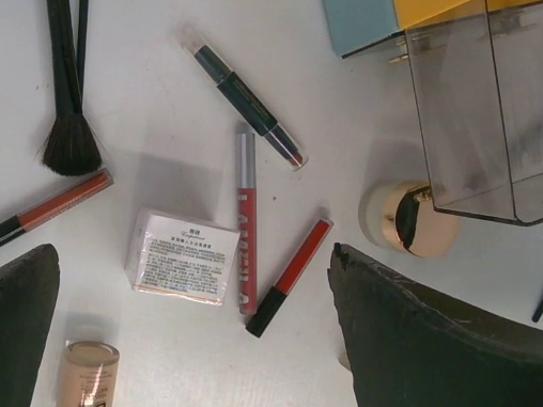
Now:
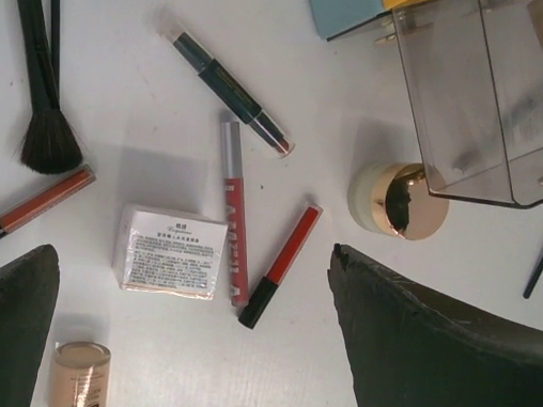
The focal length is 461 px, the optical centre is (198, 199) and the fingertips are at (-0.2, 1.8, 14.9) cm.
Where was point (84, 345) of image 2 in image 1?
[94, 345]
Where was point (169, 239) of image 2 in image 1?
[182, 243]
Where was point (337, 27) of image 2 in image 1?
[352, 45]
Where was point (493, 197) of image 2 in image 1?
[495, 213]
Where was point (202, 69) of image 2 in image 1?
[221, 81]
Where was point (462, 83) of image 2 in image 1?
[469, 105]
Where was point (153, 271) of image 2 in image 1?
[165, 274]
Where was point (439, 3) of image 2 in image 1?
[452, 26]
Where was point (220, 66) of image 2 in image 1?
[239, 79]
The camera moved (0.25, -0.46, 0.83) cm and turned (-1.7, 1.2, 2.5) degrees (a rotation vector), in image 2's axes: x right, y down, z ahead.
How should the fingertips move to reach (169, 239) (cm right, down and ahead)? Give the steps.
Same point in image 1: (182, 243)
Lens distortion: small
With the camera's turn undone = (182, 243) rotated by (1.7, -1.2, -2.5) degrees = (174, 230)
Parallax in y = 230 − 239 = -9 px, too small to triangulate
Depth ≈ 26.8 cm
Right of the camera = (x − centre x) × depth / focal length = (169 − 198) × 26.8 / 461 = -1.7 cm
Down from the camera = (y − centre y) × depth / focal length = (239 − 199) × 26.8 / 461 = 2.3 cm
From the fingertips = (right, down, depth) − fingertips = (-1.7, 2.3, 26.8) − (-0.2, 1.8, 14.9) = (-1.5, 0.5, 11.9) cm
Between the fingers? no
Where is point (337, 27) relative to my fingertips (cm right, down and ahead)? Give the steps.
Same point in image 1: (352, 45)
Lens distortion: small
With the camera's turn undone = (352, 45) rotated by (1.7, -1.2, -2.5) degrees = (336, 24)
Parallax in y = 24 − 27 = -3 px, too small to triangulate
Depth ≈ 32.0 cm
Right of the camera ≈ 9.7 cm
Down from the camera ≈ -12.1 cm
From the fingertips = (right, down, depth) − fingertips = (9.7, -12.1, 32.0) − (-0.2, 1.8, 14.9) = (9.9, -13.9, 17.1) cm
Between the fingers? no
